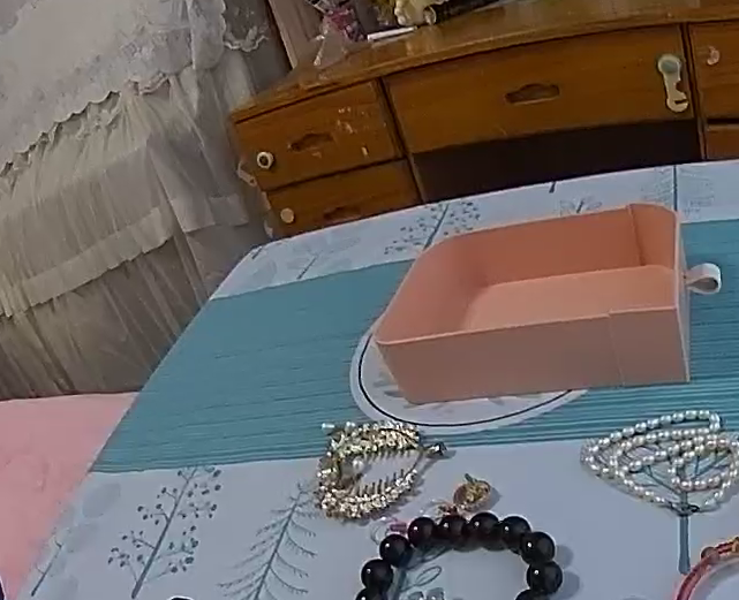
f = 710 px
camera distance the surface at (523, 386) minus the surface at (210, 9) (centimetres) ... -102.2
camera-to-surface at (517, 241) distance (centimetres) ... 48.5
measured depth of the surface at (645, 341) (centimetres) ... 34.3
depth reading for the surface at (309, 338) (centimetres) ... 55.6
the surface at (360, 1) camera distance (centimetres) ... 162.1
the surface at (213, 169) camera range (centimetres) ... 146.4
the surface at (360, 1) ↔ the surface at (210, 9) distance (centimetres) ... 38.4
